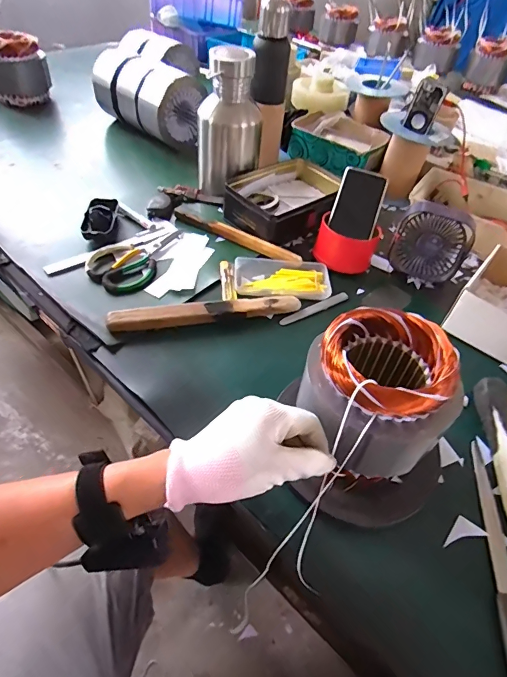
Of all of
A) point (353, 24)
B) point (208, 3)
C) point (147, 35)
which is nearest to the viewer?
point (147, 35)

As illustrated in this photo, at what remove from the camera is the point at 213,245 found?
28.23 inches

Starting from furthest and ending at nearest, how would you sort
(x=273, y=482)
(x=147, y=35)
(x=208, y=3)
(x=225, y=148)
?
1. (x=208, y=3)
2. (x=147, y=35)
3. (x=225, y=148)
4. (x=273, y=482)

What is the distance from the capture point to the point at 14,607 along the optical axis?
17.93 inches

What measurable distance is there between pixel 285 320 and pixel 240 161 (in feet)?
1.184

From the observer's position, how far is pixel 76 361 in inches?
47.80

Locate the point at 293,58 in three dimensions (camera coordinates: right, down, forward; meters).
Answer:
(0.112, -0.787, 1.127)

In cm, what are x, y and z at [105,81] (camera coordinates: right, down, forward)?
(-36.5, -63.5, 99.0)

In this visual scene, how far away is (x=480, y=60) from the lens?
4.695 ft

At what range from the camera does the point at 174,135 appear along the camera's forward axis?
930 millimetres

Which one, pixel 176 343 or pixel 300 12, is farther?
pixel 300 12

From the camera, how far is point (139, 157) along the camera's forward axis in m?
0.998

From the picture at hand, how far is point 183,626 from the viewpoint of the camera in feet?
3.146

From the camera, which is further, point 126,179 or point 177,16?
point 177,16

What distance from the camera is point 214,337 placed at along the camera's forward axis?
552 mm

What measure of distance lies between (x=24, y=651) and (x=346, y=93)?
48.09 inches

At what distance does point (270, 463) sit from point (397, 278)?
50.2 cm

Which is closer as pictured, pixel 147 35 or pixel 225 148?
pixel 225 148

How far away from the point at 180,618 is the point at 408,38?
6.670 ft

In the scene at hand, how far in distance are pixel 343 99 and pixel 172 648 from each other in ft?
4.621

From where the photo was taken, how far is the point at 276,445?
33.0cm

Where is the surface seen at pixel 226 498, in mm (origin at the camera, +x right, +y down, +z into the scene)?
(-21, 126, 317)

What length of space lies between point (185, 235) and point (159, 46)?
0.656 m
